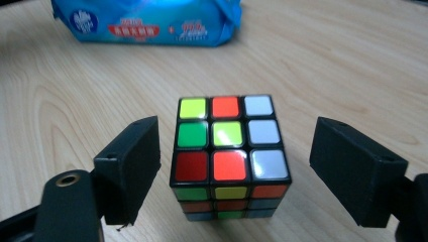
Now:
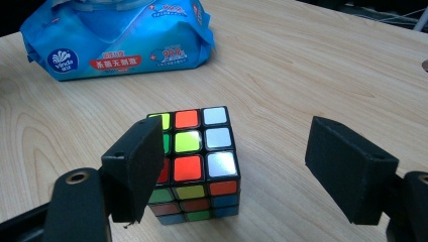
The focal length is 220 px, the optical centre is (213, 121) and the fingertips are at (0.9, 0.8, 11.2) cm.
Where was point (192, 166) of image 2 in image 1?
[234, 164]
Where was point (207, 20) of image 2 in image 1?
out of view
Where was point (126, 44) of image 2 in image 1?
[145, 13]
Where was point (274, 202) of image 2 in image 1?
[310, 204]
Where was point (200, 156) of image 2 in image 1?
[243, 153]
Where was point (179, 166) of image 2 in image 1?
[219, 163]
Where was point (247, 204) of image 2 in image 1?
[282, 205]
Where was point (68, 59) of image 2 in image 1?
[88, 21]
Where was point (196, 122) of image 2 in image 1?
[237, 111]
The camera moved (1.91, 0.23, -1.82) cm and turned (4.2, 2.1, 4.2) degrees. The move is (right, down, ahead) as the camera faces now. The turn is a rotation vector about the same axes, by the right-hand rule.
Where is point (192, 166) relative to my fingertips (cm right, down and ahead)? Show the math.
In image 1: (234, 164)
Lens distortion: small
With the camera's turn undone = (234, 164) rotated by (-4.2, -2.1, -4.2) degrees = (230, 179)
Parallax in x = 230 - 192 = 38 px
Pixels from centre = 230 - 213 = 17 px
Depth = (focal length * move right - pixels from centre * move ahead) / parallax = (220 * 1.91 - 17 * (-1.82)) / 38 = (420.2 - (-30.94)) / 38 = 451.14 / 38 = 11.9 cm
Right of the camera = (x - centre x) * depth / focal length = (192 - 213) * 11.9 / 220 = -1.1 cm
Down from the camera = (y - centre y) * depth / focal length = (166 - 121) * 11.9 / 220 = 2.4 cm
Offset = (right, down, depth) - fingertips = (-1.1, 2.4, 11.9) - (0.9, 0.8, 11.2) = (-2.0, 1.6, 0.7) cm
Between the fingers? maybe
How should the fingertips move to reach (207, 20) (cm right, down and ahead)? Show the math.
In image 1: out of view, so can't triangulate
Depth by eye: about 31.6 cm
Right of the camera = (x - centre x) * depth / focal length = (207 - 213) * 31.6 / 220 = -0.9 cm
Down from the camera = (y - centre y) * depth / focal length = (20 - 121) * 31.6 / 220 = -14.5 cm
Offset = (right, down, depth) - fingertips = (-0.9, -14.5, 31.6) - (0.9, 0.8, 11.2) = (-1.8, -15.3, 20.4) cm
Between the fingers? no
